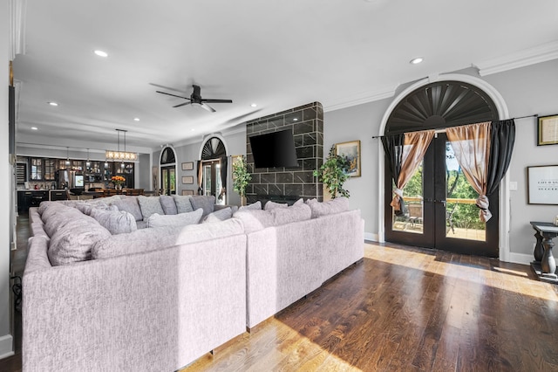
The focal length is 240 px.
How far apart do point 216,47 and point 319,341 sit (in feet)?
11.1

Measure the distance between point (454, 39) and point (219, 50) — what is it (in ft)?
9.74

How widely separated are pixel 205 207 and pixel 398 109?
164 inches

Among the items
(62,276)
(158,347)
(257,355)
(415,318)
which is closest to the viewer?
(62,276)

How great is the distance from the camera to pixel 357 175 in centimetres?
485

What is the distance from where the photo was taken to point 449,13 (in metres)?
2.54

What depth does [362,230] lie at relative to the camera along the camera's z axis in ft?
11.5

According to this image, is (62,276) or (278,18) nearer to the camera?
(62,276)

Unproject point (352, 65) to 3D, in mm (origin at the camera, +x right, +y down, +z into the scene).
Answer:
(1104, -1809, 3641)

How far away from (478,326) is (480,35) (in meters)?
3.19

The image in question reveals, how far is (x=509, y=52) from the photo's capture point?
3.29m

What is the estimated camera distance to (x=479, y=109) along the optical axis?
3.62 m

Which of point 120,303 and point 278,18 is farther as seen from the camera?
point 278,18

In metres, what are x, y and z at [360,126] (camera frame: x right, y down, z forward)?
(1.61, -1.18, 4.80)

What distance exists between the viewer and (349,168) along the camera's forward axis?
4.91 m

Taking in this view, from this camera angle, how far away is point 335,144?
5152 mm

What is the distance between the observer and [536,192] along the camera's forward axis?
127 inches

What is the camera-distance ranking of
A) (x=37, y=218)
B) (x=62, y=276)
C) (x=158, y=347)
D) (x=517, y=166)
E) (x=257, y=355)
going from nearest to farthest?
(x=62, y=276) < (x=158, y=347) < (x=257, y=355) < (x=37, y=218) < (x=517, y=166)

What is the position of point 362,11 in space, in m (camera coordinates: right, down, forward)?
(0.86, -1.79, 2.50)

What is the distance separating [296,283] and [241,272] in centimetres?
72

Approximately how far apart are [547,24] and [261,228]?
389 centimetres

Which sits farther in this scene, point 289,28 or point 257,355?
point 289,28

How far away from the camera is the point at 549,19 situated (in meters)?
2.65
